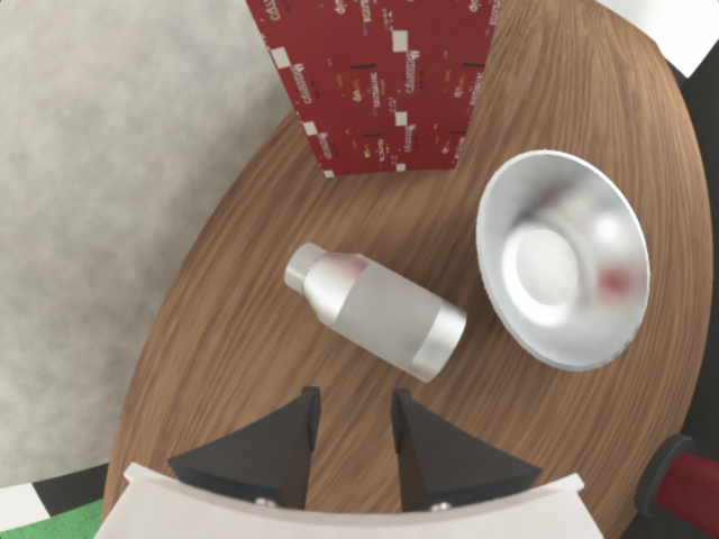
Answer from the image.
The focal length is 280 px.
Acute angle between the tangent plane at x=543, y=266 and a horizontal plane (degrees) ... 0
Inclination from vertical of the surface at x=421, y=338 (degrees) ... 82
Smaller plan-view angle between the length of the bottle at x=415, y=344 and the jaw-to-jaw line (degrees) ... 29
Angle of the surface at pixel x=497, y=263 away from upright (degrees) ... 49
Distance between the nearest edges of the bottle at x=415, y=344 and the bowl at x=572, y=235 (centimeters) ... 1.5
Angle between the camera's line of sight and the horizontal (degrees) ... 75
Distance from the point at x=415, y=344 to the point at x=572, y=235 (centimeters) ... 15.5
